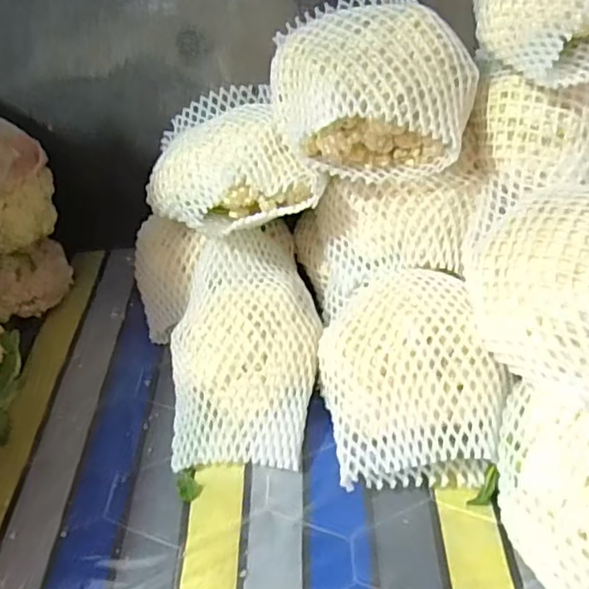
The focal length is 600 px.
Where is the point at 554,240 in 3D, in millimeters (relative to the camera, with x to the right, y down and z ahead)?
(206, -42, 477)

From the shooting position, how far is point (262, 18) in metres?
0.69

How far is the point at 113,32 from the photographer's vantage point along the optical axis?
2.259ft

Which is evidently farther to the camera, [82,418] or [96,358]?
[96,358]

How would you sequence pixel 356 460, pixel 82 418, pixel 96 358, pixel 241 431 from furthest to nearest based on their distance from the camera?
pixel 96 358 → pixel 82 418 → pixel 241 431 → pixel 356 460

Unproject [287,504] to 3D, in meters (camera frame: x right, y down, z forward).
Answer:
(-0.006, 0.193, 0.555)

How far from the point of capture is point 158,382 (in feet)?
2.22

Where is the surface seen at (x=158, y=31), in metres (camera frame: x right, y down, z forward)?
(-0.155, -0.300, 0.689)

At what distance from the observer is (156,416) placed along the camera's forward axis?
0.64m

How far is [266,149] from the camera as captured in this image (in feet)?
1.99

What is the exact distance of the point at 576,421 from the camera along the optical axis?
1.500 feet

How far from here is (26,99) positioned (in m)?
0.72

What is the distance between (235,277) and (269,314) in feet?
0.20

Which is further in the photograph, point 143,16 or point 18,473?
point 143,16

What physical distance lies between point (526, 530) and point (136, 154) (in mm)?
612

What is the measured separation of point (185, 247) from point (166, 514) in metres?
0.29

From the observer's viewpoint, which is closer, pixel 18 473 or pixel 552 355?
pixel 552 355

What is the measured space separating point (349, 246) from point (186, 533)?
325 mm

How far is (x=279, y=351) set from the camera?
1.934 ft

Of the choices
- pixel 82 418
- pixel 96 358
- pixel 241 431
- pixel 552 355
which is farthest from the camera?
pixel 96 358

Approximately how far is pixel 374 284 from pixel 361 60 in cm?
21.5

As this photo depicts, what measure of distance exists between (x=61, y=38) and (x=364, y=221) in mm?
407

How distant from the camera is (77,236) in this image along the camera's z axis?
82.3 centimetres
